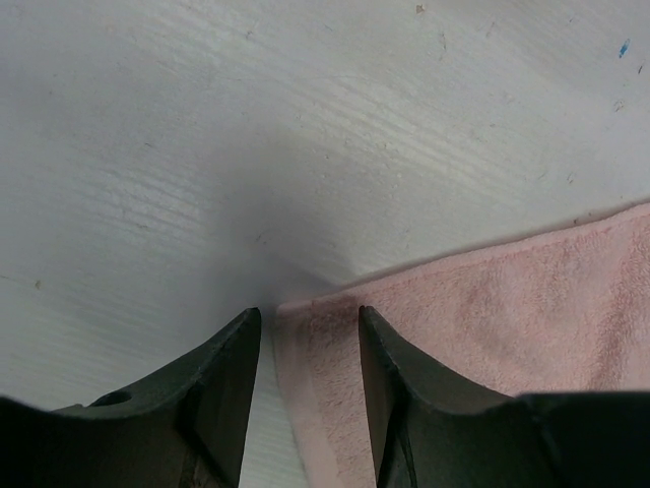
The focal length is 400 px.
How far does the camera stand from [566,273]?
0.156m

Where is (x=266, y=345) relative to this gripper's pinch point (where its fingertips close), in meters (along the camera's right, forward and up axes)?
(-0.017, 0.002, -0.013)

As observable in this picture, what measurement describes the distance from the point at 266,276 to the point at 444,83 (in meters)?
0.090

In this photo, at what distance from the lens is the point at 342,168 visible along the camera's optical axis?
135 millimetres

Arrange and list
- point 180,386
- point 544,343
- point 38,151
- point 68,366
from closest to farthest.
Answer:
1. point 180,386
2. point 38,151
3. point 68,366
4. point 544,343

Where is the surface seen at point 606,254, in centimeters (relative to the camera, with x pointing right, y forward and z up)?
(11.0, 15.6, -0.3)

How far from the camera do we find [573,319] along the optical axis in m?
0.163

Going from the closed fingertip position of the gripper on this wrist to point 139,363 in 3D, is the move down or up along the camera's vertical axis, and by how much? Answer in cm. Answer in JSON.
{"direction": "down", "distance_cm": 1.9}

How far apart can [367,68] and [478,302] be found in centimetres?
9.6

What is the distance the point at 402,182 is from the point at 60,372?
0.142m

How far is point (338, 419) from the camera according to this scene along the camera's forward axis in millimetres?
165

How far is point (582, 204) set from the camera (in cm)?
15.1

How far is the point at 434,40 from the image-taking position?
12.7 centimetres

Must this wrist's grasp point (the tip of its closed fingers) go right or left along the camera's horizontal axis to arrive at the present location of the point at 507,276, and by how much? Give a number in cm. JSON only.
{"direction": "right", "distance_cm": 7.6}

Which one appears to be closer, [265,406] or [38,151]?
[38,151]

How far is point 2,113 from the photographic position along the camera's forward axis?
11.7 centimetres

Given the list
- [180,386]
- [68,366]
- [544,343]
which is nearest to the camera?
[180,386]

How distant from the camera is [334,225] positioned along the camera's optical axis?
0.460 ft

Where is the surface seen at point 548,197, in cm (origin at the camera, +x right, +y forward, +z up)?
(8.2, 14.8, 1.9)

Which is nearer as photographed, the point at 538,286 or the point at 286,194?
the point at 286,194

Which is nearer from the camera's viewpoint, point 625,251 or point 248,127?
point 248,127

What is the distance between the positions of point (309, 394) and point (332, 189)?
8.3 centimetres

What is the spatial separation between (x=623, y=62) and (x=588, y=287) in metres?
0.084

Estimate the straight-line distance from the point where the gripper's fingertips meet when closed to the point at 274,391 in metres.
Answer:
0.037

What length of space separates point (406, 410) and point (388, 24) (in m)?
0.113

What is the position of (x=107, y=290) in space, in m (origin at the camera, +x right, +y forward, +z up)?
(-0.078, 0.137, -0.015)

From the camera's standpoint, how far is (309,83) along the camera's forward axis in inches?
4.94
